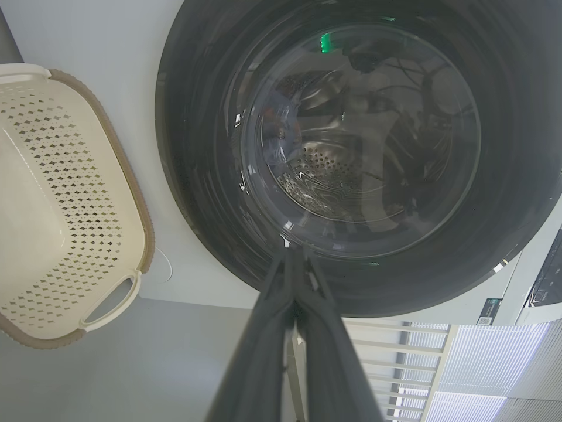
How far is the spot at pixel (17, 104) from me, looking through this camera, in cm? About 33.6 centimeters
What's the depth to the spot at pixel (469, 128), in cm? About 29.2 centimeters
Estimate how far from the lens the spot at pixel (198, 63) is. [cm] About 28.7 centimeters
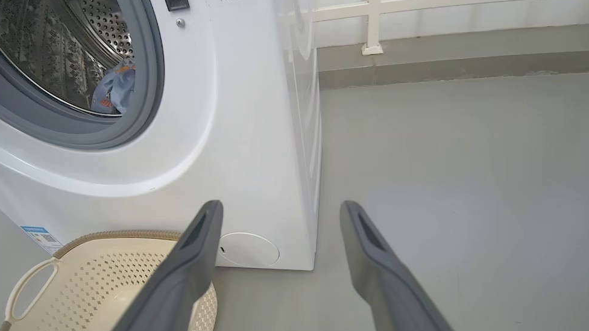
How far is the spot at pixel (398, 15) from me, looking through this camera, in cm? About 109.6 centimeters
What's the depth to the spot at pixel (436, 29), in cm? About 112.0 centimeters
Estimate how far from the lens the spot at pixel (413, 91) is. [cm] About 98.2 centimeters
